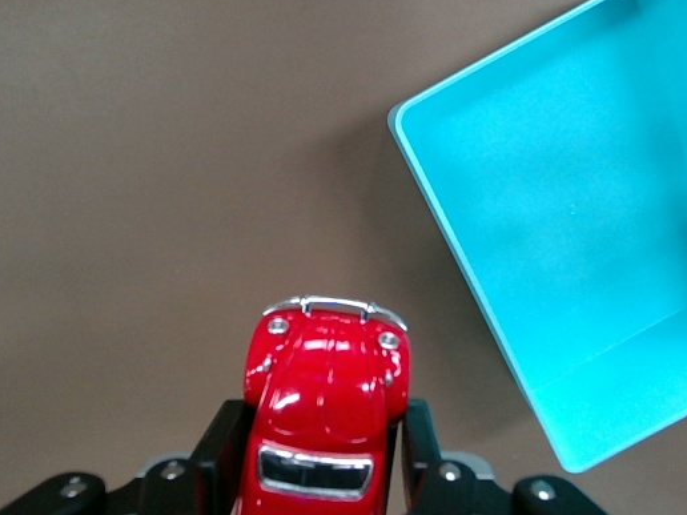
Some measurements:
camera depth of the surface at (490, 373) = 487 millimetres
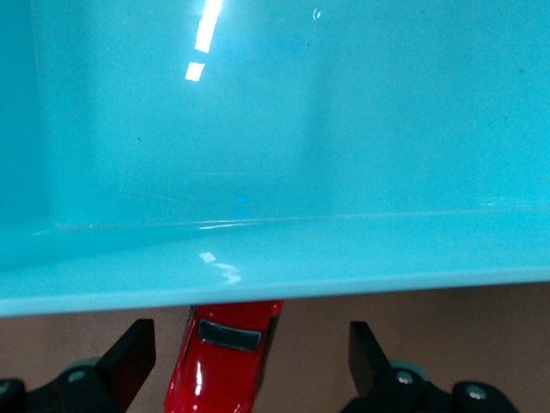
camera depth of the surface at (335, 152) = 185 millimetres
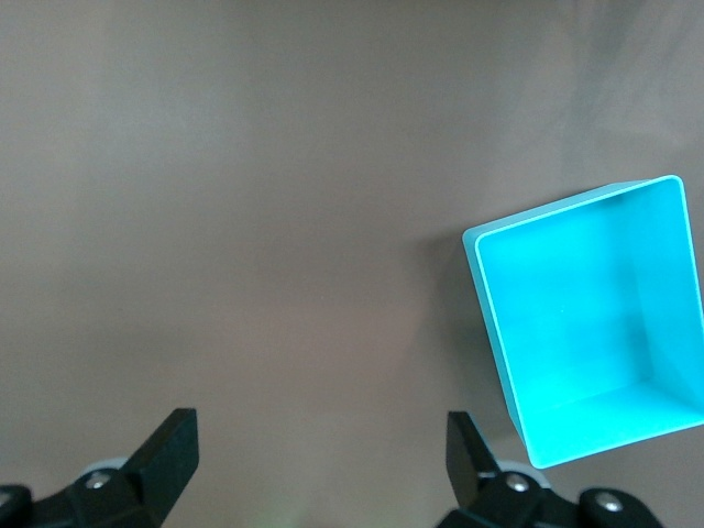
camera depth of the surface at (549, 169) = 567 millimetres
